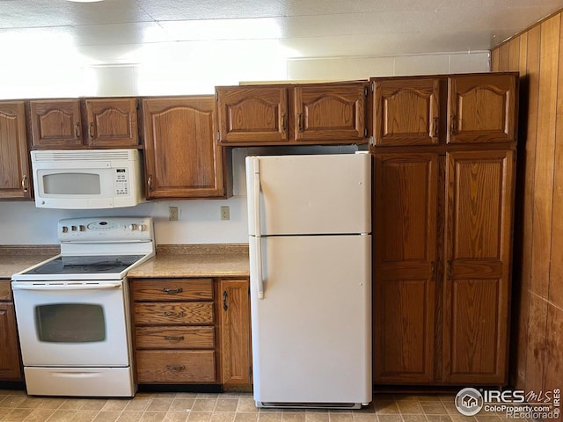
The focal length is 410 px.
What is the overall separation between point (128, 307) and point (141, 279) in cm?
19

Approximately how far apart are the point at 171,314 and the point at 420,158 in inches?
69.6

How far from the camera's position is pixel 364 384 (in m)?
2.37

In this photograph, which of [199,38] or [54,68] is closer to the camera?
[199,38]

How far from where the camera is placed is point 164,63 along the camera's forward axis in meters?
2.91

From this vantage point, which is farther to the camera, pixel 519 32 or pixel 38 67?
pixel 38 67

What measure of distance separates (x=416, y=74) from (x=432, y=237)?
1181 mm

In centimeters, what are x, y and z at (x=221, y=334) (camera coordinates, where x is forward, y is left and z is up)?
(255, 38, -77)

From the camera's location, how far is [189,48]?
2.77 m

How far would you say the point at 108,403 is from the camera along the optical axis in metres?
2.55

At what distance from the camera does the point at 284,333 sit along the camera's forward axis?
92.5 inches

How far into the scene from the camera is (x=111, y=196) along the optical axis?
8.75ft

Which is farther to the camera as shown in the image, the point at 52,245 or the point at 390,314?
the point at 52,245

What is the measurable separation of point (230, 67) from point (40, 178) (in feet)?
4.84

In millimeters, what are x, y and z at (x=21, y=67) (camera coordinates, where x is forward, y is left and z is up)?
(2977, 1888, 1045)

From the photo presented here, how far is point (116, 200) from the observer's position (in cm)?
267

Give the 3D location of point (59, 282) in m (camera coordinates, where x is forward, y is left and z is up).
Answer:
(2.46, 1.33, -0.43)

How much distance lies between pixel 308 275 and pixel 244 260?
634mm

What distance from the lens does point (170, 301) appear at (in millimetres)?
2545

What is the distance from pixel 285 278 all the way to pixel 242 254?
73 cm

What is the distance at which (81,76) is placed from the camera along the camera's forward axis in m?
2.96
